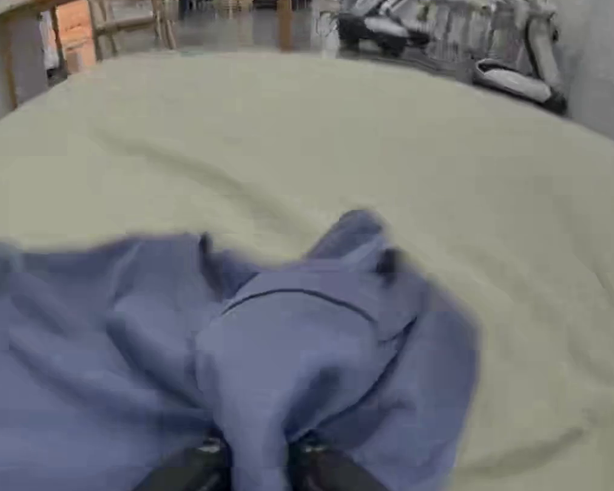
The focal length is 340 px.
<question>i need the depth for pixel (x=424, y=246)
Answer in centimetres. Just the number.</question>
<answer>26.2</answer>
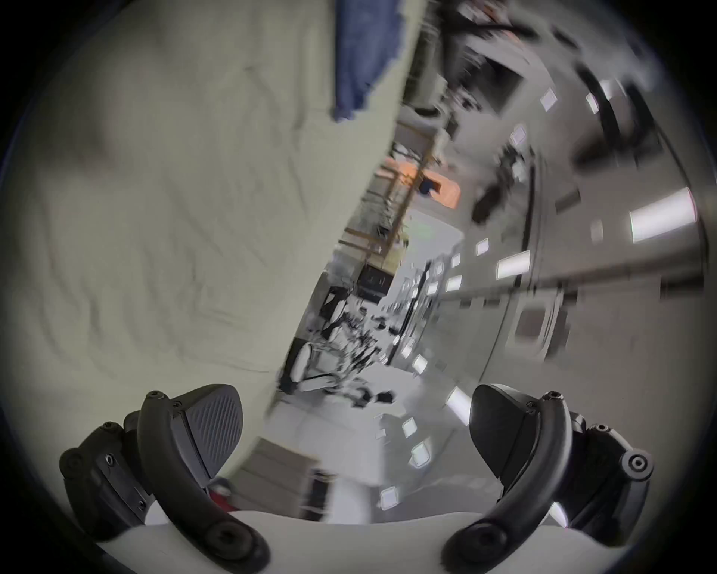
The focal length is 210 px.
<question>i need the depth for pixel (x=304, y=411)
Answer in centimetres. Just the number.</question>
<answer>290.7</answer>
